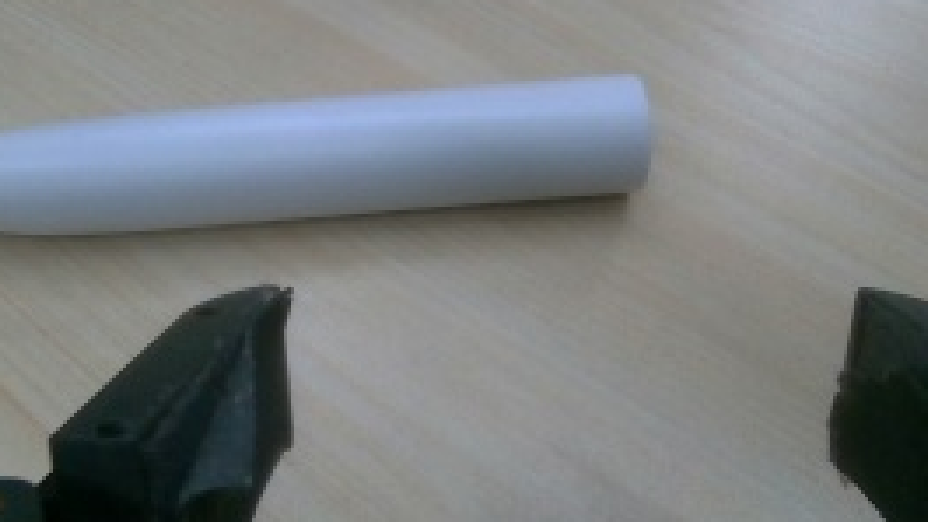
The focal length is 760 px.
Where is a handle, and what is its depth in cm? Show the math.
Position in the image: (278, 155)
Endpoints: (197, 111), (206, 226)
Apparent size = √((206 - 197)² + (226 - 111)²) = 115 px
Physical size ≈ 2.4 cm
Depth = focal length × physical size / apparent size = 760 × 2.4 / 115 = 15.9 cm
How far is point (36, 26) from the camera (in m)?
0.207
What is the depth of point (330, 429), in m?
0.146
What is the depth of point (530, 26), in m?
0.202
